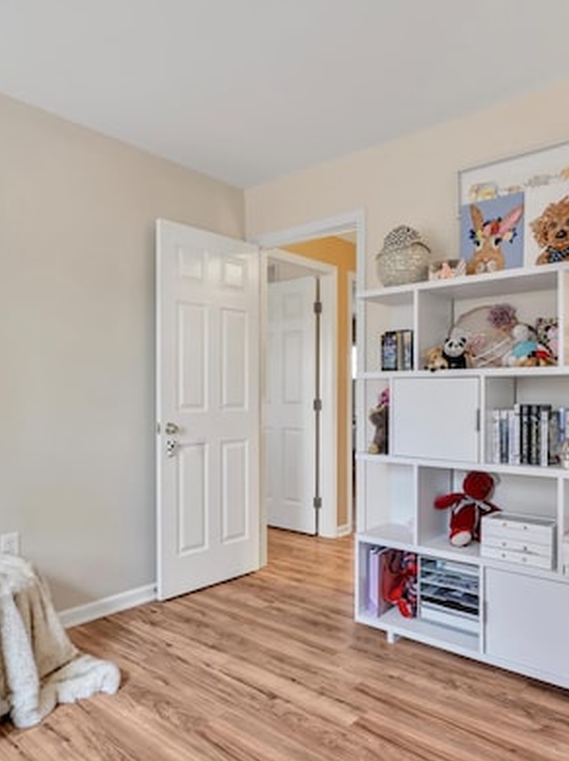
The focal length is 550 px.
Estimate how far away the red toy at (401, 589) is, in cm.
260.2
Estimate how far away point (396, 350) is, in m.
2.502
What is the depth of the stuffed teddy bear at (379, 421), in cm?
266.4
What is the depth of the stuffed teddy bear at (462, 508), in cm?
241.6
